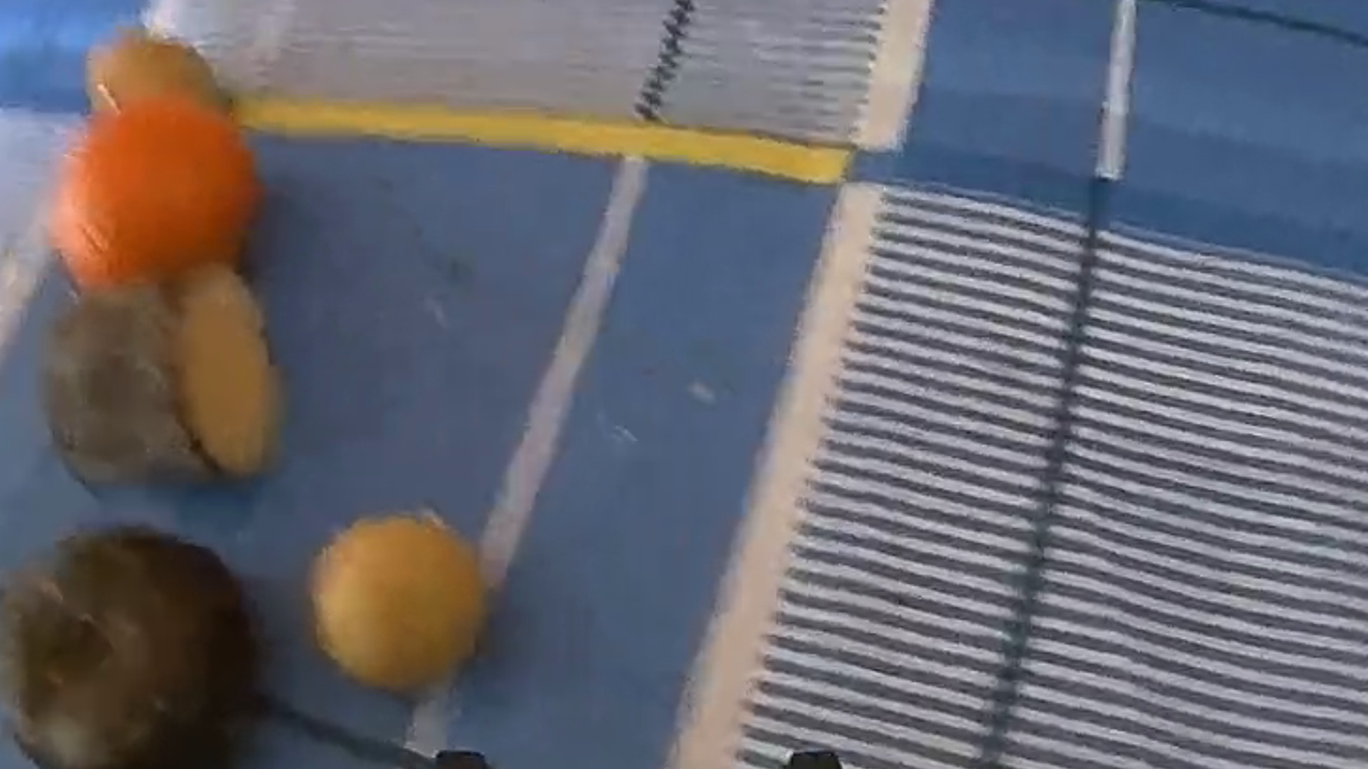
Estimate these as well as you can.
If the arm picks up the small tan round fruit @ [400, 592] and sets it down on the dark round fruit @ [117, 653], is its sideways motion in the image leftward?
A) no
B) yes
B
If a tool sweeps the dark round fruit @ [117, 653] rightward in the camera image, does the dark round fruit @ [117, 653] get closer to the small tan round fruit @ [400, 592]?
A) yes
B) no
A
